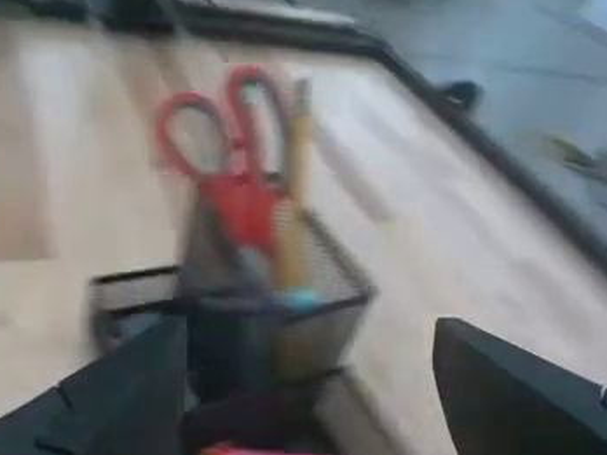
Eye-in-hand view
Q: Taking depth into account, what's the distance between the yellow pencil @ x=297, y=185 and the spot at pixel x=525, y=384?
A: ~234 mm.
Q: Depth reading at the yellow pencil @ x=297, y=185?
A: ~306 mm.
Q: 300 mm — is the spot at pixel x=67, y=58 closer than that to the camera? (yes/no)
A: No.
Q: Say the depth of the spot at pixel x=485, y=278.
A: ~497 mm.
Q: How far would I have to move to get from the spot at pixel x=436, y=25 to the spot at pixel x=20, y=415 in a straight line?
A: ~4712 mm.
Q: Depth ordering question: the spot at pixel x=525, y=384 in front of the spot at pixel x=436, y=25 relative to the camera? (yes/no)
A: Yes.
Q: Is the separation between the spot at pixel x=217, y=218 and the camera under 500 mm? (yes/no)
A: Yes.
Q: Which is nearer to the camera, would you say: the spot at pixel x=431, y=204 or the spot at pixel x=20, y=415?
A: The spot at pixel x=20, y=415.
